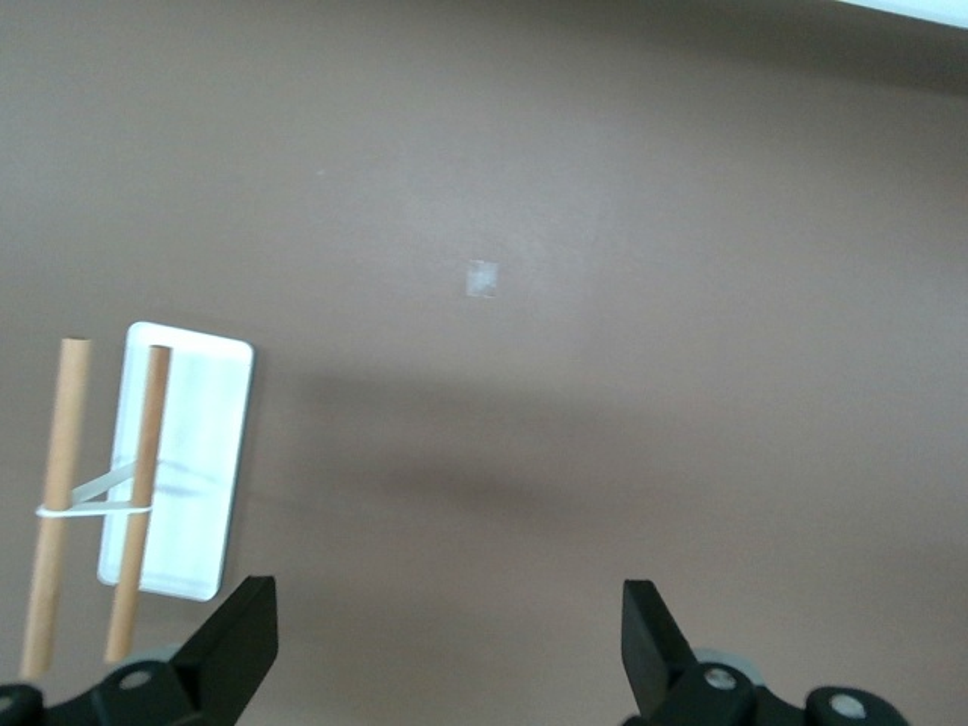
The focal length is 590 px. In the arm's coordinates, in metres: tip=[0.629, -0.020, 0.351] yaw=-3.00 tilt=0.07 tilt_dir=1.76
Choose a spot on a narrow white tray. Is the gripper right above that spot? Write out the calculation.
Narrow white tray: at (209, 377)
Spot straight below the gripper: (475, 375)
Gap right in the picture ≈ -0.233 m
Gap up in the picture ≈ 0.005 m
Picture right, in the arm's axes = (cos(yaw), sin(yaw)) = (cos(-3.00), sin(-3.00)) = (-0.990, -0.141)
Picture up, in the arm's axes = (-sin(yaw), cos(yaw)) = (0.141, -0.990)
Move = gap right * picture right + gap up * picture up = -0.233 * (-0.990, -0.141) + 0.005 * (0.141, -0.990) = (0.231, 0.028) m
Goal = tip + move = (0.629, -0.020) + (0.231, 0.028) = (0.860, 0.008) m
Distance to move = sqrt(0.231^2 + 0.028^2) = 0.233 m
Lined up (within 0.02 m)? 0.233 >= 0.02, so no
